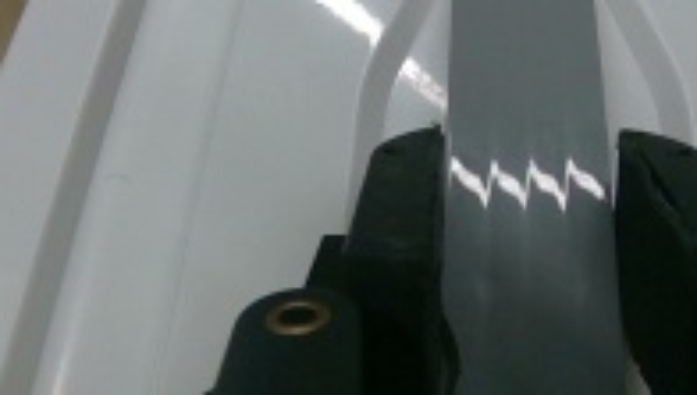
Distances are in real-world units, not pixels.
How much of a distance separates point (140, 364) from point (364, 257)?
3.19 inches

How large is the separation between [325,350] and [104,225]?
0.111 metres

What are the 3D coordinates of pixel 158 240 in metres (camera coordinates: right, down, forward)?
(-0.038, 0.008, 0.165)

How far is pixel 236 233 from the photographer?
0.536 feet

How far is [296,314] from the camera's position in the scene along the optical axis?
7.5 cm

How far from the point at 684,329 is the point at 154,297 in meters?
0.107

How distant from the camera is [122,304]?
155mm

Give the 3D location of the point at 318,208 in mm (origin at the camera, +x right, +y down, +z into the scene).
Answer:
(-6, 2, 163)

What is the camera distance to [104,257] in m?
0.163

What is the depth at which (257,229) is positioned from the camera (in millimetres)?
163

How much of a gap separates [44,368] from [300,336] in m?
0.088

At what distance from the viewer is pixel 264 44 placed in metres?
0.182

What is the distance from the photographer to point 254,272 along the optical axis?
0.155 metres

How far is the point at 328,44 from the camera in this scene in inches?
7.05

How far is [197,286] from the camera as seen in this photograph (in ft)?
0.511

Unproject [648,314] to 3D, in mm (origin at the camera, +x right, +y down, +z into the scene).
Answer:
(34, 13, 85)

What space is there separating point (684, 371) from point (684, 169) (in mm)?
26

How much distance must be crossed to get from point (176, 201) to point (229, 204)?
11mm
